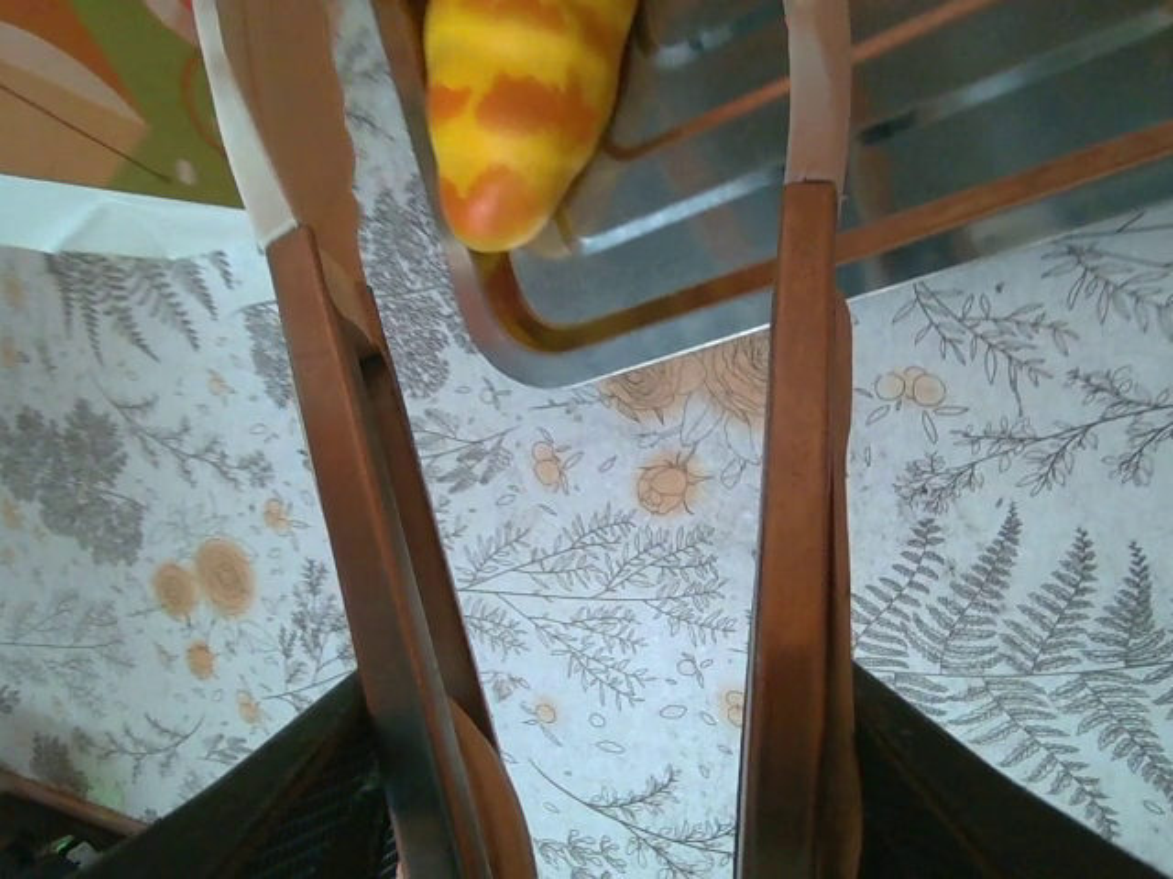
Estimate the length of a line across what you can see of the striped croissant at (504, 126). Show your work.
Actual size ≈ 5.5 cm
Endpoints: (427, 126), (607, 126)
Apparent size = 607 − 427 = 180 px
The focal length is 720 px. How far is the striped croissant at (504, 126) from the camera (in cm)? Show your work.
Distance from the camera = focal length × actual size ÷ apparent size = 720 × 5.5 ÷ 180 = 22.0 cm
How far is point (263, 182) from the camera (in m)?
0.095
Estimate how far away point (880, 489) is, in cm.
21.5
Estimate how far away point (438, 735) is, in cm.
8.1
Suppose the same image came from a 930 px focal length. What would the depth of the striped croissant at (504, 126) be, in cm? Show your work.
Distance from the camera = focal length × actual size ÷ apparent size = 930 × 5.5 ÷ 180 = 28.4 cm
